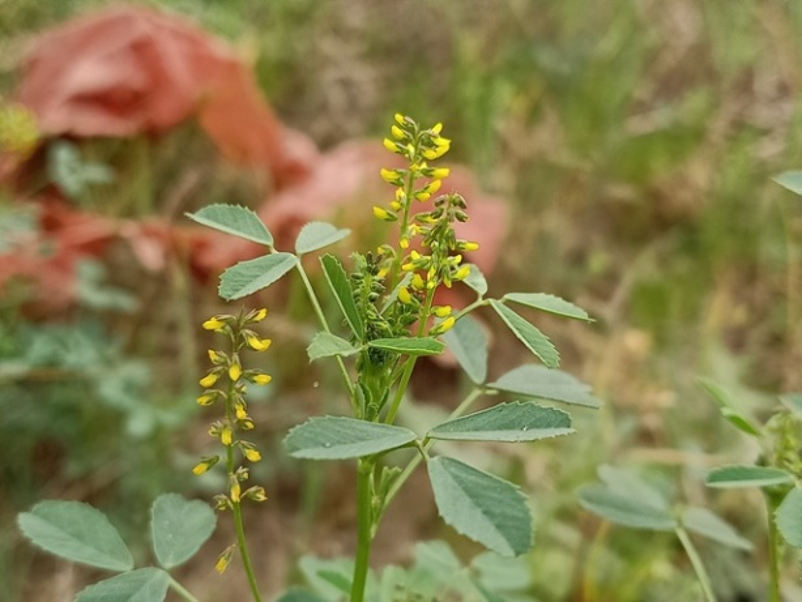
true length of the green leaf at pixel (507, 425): 2.0cm.
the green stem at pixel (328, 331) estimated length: 2.4cm.
